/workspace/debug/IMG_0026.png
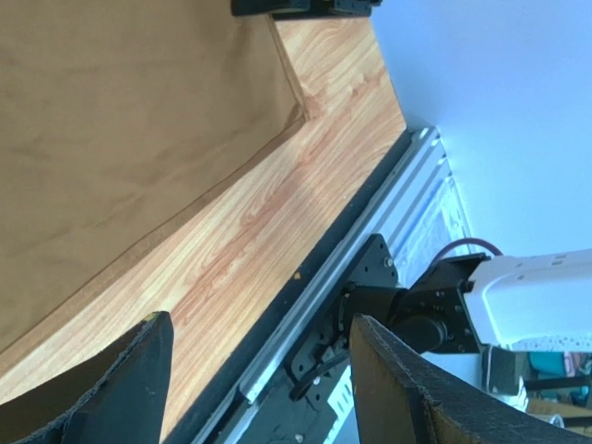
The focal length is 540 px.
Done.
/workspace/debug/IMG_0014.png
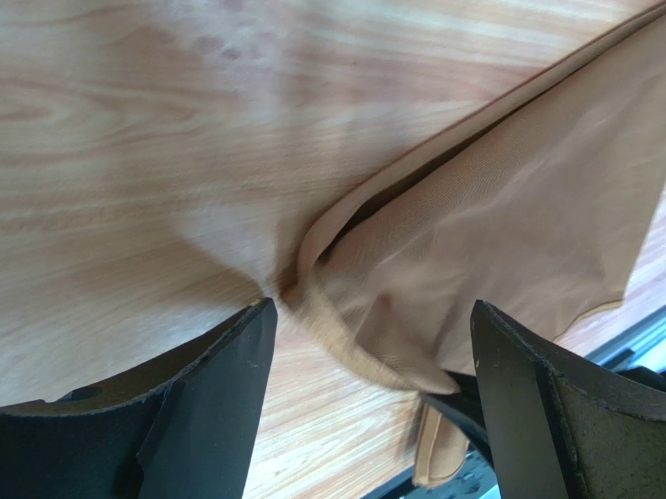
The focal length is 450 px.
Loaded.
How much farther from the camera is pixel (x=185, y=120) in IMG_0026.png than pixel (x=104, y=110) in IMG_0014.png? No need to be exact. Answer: 305 millimeters
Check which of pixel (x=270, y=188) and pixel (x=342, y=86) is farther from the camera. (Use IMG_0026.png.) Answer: Pixel (x=342, y=86)
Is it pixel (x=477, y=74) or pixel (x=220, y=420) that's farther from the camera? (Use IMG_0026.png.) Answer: Pixel (x=477, y=74)
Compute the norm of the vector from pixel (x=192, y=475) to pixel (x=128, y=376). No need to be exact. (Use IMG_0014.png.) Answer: Approximately 22 millimeters
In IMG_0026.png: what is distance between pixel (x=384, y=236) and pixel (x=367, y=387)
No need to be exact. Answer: Approximately 509 millimeters
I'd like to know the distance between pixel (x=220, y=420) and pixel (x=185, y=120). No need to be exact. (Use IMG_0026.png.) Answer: Approximately 239 millimeters
